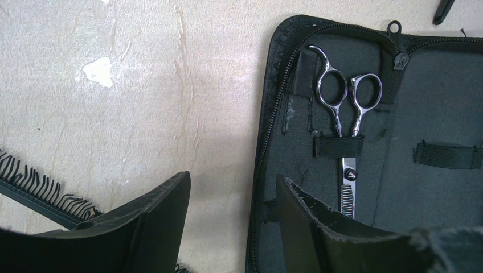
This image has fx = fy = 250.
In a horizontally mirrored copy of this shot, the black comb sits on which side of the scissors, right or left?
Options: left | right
right

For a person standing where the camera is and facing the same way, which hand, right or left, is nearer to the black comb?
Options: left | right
left

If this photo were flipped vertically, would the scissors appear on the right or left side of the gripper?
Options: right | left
right

